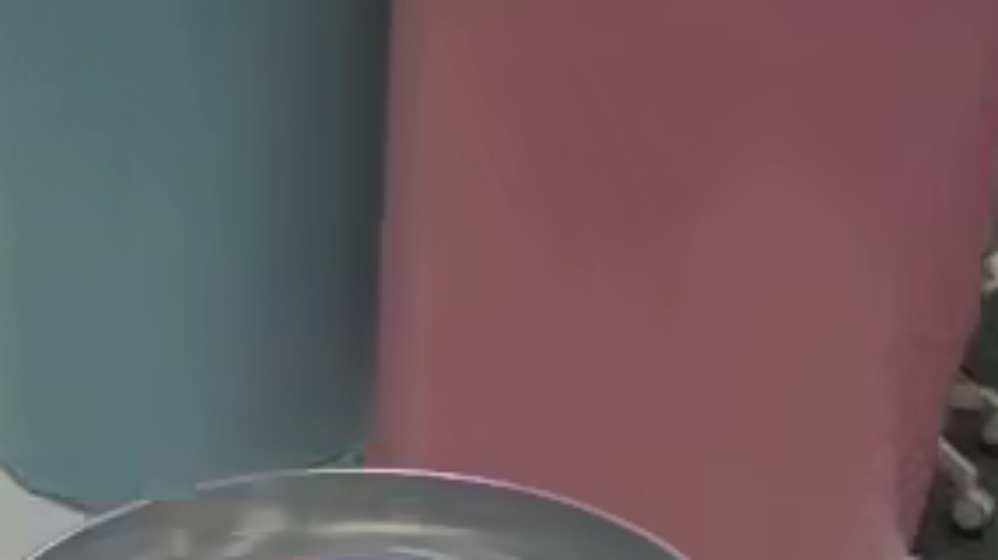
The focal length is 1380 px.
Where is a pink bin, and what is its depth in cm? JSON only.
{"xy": [712, 176], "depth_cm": 28.0}
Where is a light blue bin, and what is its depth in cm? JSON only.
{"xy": [173, 50], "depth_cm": 37.8}
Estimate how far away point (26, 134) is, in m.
0.404
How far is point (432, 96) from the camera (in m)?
0.312
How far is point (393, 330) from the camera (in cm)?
35.4
